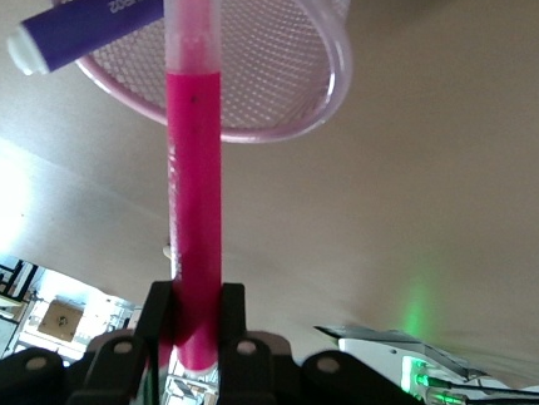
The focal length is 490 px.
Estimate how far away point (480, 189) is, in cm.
32.4
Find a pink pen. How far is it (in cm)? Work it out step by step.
Location: (194, 210)
Endpoints: (168, 156), (219, 156)
Span in pixels = 219 - 168 = 51 px
Physical span: about 1.4 cm
Distance from the camera = focal length * physical span / span in pixels = 490 * 1.4 / 51 = 13.5 cm
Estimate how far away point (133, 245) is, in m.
0.731
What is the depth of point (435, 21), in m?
0.216
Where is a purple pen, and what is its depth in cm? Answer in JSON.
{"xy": [123, 0], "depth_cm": 12.6}
